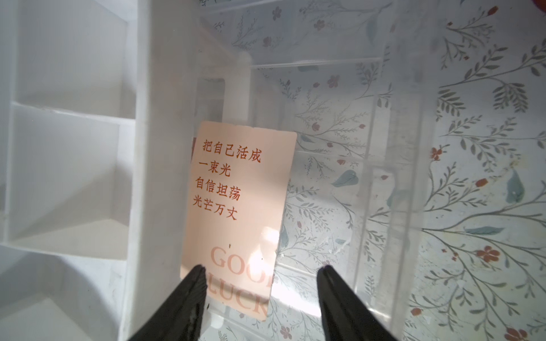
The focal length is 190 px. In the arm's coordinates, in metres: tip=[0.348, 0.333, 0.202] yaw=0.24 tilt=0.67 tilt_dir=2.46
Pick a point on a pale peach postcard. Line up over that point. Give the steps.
Pale peach postcard: pixel (236, 206)
Spot straight below the gripper: (325, 213)
Error right in the image ≈ -0.046 m
Error up in the image ≈ 0.025 m
Image right, in the arm's axes = (cos(yaw), sin(yaw)) = (cos(0.24), sin(0.24)) = (0.971, 0.238)
Image up, in the arm's axes = (-sin(yaw), cos(yaw)) = (-0.238, 0.971)
Move = error right · image right + error up · image up = -0.046 · (0.971, 0.238) + 0.025 · (-0.238, 0.971) = (-0.051, 0.013) m
Goal = tip + move = (0.348, 0.333) + (-0.051, 0.013) = (0.297, 0.346) m
Length of the move = √((-0.051)² + 0.013²) = 0.053 m
Lined up before moving (within 0.02 m)? 0.053 ≥ 0.02, so no
